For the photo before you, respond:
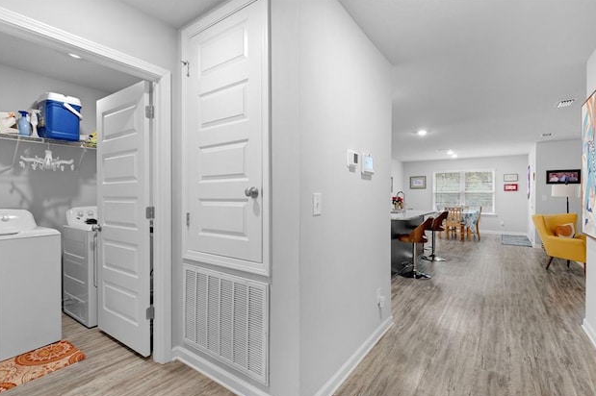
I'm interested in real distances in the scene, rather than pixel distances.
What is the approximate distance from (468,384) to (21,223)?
3.84 m

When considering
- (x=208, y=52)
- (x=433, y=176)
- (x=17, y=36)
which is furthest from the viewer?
(x=433, y=176)

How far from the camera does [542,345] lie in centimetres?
254

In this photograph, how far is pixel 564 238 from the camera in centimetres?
458

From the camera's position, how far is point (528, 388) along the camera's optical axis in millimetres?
1983

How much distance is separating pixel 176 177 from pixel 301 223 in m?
1.13

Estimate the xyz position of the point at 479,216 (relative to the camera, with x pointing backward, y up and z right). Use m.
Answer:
(-8.96, -0.54, 5.18)

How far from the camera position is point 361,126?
2300 millimetres

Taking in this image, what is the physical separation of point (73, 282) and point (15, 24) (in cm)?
240

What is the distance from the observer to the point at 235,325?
1.93m

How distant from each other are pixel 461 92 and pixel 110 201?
3.96 metres

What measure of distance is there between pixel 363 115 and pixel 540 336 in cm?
244

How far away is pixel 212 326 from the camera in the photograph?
2055 mm

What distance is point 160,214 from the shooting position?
7.25 ft

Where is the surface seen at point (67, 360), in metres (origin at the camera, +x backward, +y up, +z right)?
(-2.26, -1.19, -1.69)

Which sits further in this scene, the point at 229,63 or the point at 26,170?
the point at 26,170

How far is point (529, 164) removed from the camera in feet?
28.6

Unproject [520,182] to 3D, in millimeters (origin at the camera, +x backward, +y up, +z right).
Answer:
(-9353, 474, 6637)

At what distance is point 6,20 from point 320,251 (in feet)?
6.47

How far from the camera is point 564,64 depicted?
295 cm

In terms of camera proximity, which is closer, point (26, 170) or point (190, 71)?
point (190, 71)

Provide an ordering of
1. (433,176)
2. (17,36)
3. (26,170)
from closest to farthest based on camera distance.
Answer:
1. (17,36)
2. (26,170)
3. (433,176)

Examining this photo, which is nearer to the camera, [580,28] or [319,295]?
[319,295]
